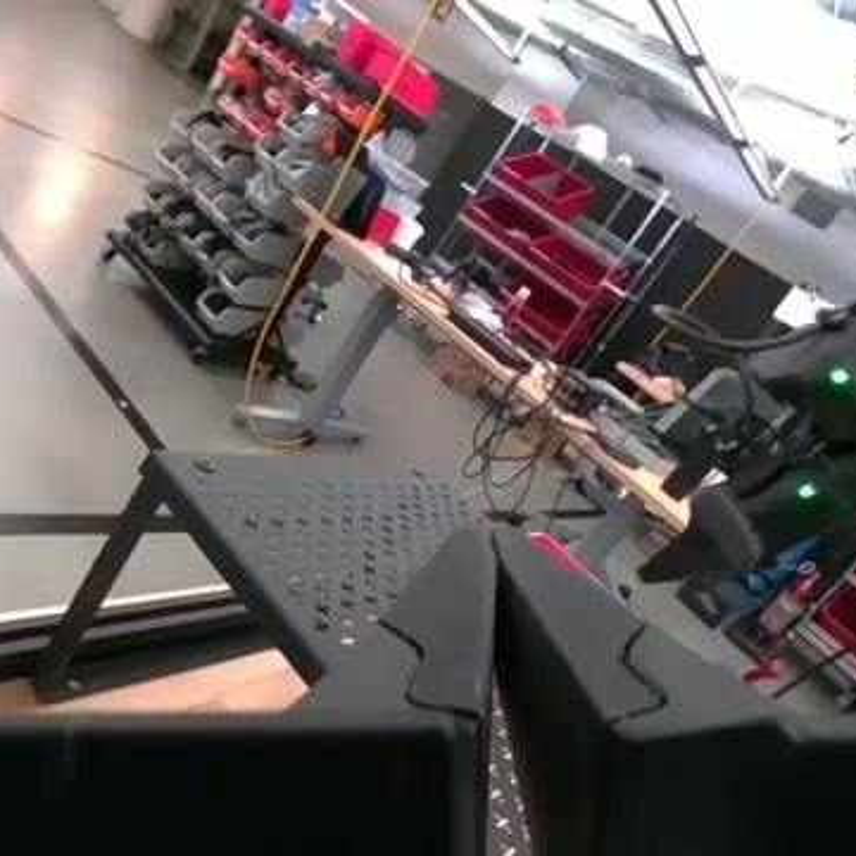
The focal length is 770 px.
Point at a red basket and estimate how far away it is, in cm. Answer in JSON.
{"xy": [529, 174], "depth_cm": 495.5}
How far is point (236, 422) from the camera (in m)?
2.742
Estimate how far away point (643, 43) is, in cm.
460.7
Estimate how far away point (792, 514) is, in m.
0.531
